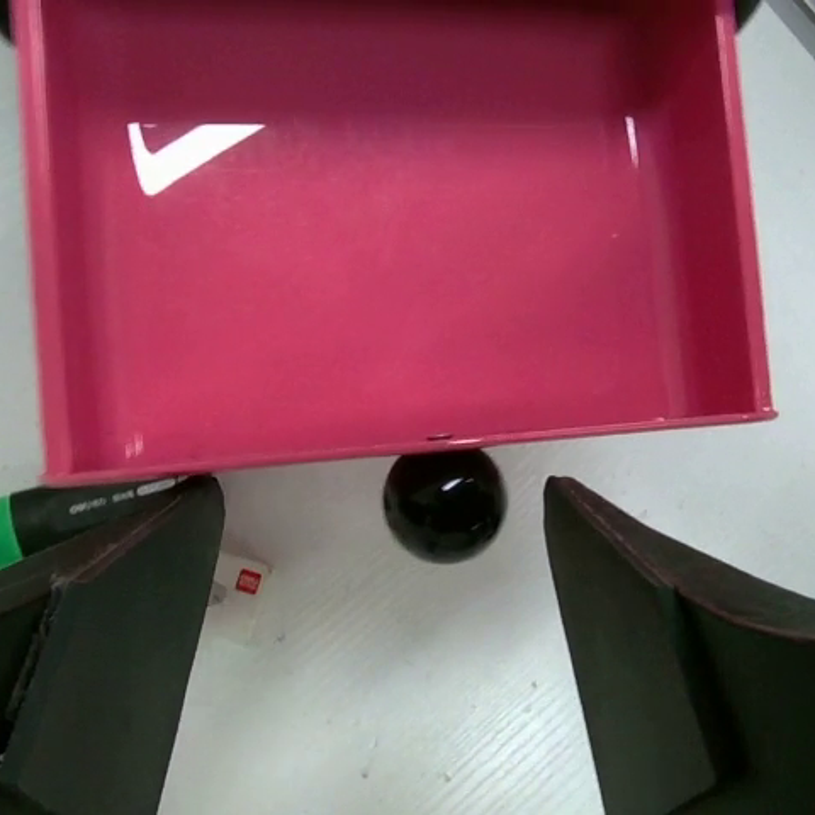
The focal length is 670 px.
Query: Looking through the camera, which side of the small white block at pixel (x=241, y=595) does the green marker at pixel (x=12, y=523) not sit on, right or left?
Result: Right.
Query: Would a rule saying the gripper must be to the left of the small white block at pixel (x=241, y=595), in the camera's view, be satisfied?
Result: No.
